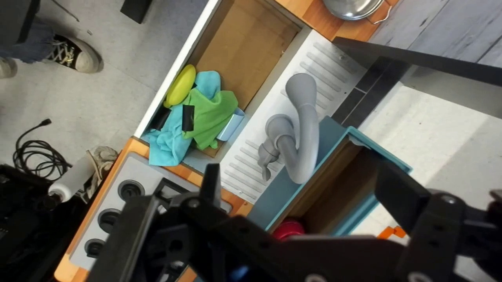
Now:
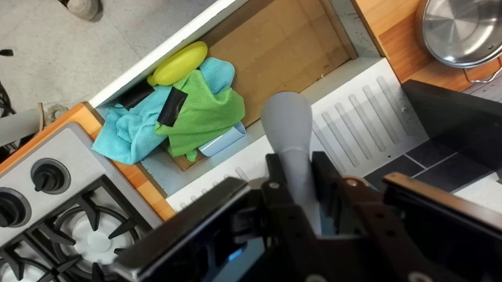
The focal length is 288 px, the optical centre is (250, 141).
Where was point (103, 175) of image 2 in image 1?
[163, 178]
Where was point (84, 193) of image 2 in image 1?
[156, 193]
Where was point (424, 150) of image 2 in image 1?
[366, 79]
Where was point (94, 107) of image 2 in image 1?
[139, 137]
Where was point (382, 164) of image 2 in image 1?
[342, 100]
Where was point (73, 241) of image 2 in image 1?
hidden
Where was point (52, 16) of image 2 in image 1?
[67, 80]
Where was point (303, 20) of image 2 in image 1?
[252, 19]
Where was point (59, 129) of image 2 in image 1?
[124, 159]
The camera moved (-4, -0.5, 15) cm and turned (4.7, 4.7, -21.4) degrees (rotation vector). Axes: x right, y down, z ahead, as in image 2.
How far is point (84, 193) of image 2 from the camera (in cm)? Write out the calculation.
Same point in image 1: (156, 193)
Lens distortion: small
Corrected for the turn = (156, 193) rotated by (-4.7, -4.7, 21.4) degrees = (110, 175)
Disparity in x = 110 - 84 = 26 px
Pixels from centre = 110 - 250 = -140 px
Depth = (focal length * move right - pixels from centre * move ahead) / disparity = (288 * (-4) - (-140) * 15) / 26 = (-1152 - (-2100)) / 26 = 948 / 26 = 36.5 cm
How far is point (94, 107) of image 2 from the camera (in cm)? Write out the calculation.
Same point in image 1: (139, 137)
Lens distortion: small
Corrected for the turn = (139, 137) rotated by (-4.7, -4.7, 21.4) degrees = (117, 114)
Disparity in x = 117 - 94 = 23 px
Pixels from centre = 117 - 250 = -133 px
Depth = (focal length * move right - pixels from centre * move ahead) / disparity = (288 * (-4) - (-133) * 15) / 23 = (-1152 - (-1995)) / 23 = 843 / 23 = 36.7 cm
